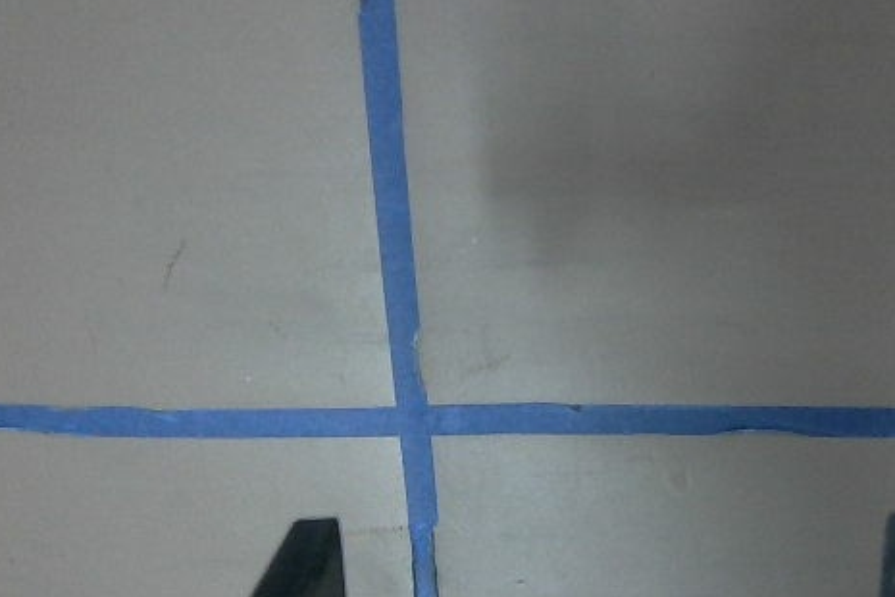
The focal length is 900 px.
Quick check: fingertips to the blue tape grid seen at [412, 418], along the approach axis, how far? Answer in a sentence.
Measured along the approach axis, the fingertips are short of the blue tape grid seen at [412, 418] by 11.9 cm.

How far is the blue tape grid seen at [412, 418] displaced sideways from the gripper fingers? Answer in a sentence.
The left/right displacement of the blue tape grid seen at [412, 418] relative to the tool tip is 5.6 cm left.

